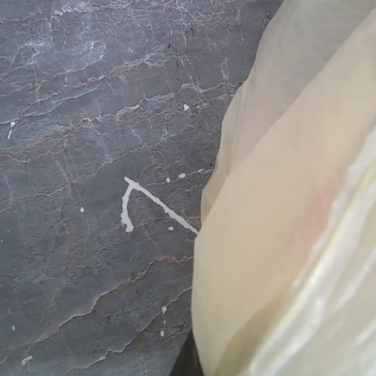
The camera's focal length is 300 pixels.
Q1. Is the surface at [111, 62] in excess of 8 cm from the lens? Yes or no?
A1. yes

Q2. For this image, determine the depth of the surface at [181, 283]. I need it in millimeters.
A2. 150 mm

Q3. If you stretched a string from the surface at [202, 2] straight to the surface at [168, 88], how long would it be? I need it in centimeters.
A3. 5.4 cm

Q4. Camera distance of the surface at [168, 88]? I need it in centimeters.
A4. 16.7 cm

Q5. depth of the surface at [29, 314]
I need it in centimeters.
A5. 15.5 cm

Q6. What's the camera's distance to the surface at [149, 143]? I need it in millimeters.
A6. 163 mm

